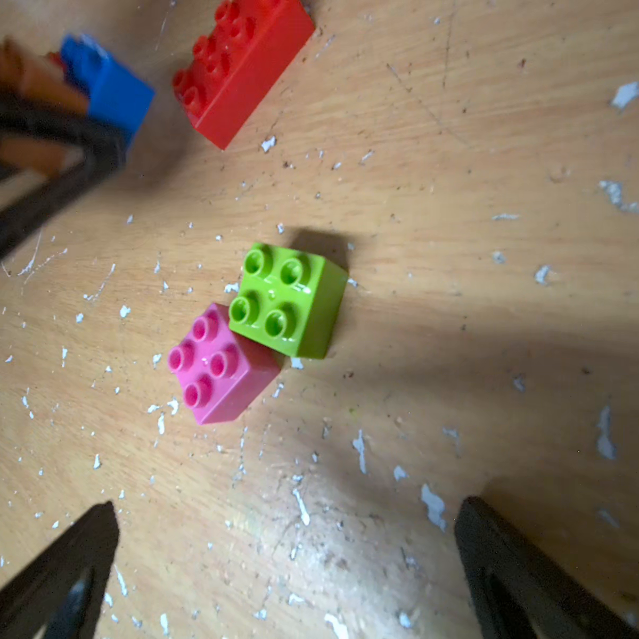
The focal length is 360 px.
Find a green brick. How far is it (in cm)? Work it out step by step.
Position in the image: (284, 309)
Edge pixels: (240, 287), (336, 315)
Size in pixels = √((336 - 240)² + (315 - 287)²) = 100 px
Real size ≈ 3.5 cm
Depth = focal length × real size / size in pixels = 360 × 3.5 / 100 = 12.6 cm
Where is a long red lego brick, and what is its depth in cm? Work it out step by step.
Position in the image: (259, 36)
Edge pixels: (208, 35), (273, 84)
Size in pixels = √((273 - 208)² + (84 - 35)²) = 81 px
Real size ≈ 3.6 cm
Depth = focal length × real size / size in pixels = 360 × 3.6 / 81 = 16.0 cm
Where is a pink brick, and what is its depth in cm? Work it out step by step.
Position in the image: (223, 367)
Edge pixels: (185, 338), (251, 401)
Size in pixels = √((251 - 185)² + (401 - 338)²) = 91 px
Real size ≈ 3.5 cm
Depth = focal length × real size / size in pixels = 360 × 3.5 / 91 = 13.8 cm
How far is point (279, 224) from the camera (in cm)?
14.8
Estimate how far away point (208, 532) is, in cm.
14.6
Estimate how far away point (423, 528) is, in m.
0.103
